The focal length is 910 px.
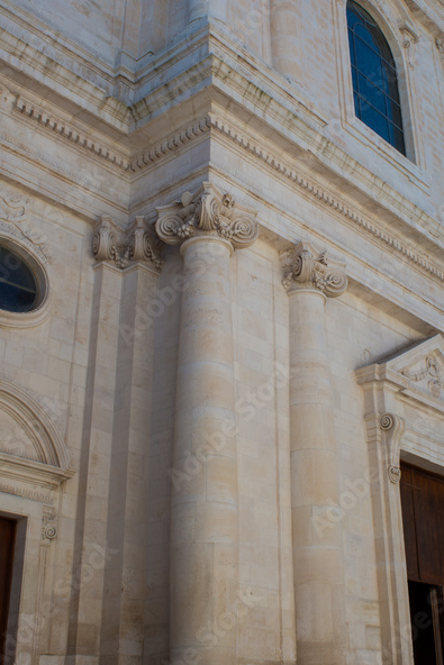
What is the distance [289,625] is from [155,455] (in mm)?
2356

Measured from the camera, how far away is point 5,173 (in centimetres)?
1029

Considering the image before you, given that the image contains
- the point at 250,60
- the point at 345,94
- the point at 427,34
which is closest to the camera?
the point at 250,60

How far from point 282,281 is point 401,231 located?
123 inches

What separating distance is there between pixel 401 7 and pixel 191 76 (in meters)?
9.26

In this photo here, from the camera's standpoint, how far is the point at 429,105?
1836 cm

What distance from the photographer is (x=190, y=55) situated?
37.1 ft

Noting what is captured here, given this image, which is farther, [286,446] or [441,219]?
[441,219]

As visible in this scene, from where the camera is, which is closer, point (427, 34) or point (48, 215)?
point (48, 215)

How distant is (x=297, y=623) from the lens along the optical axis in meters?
10.2

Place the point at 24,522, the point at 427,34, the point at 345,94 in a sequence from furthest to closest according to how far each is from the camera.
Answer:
the point at 427,34 > the point at 345,94 > the point at 24,522

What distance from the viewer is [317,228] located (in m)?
12.4

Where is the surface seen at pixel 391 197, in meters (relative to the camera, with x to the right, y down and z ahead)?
(2.56, -2.05, 13.59)

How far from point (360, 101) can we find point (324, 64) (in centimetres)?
132

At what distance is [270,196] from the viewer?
38.1ft

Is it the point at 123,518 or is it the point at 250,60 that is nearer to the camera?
the point at 123,518

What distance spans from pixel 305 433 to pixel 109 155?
4.23 meters

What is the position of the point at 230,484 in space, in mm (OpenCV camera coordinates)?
(97, 1558, 9479)

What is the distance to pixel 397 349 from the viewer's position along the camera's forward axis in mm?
13734

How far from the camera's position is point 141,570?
9891mm

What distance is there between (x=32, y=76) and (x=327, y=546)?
633 centimetres

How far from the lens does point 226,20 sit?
12.5 metres

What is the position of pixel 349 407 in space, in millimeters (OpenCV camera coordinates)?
(1731, 1017, 12424)
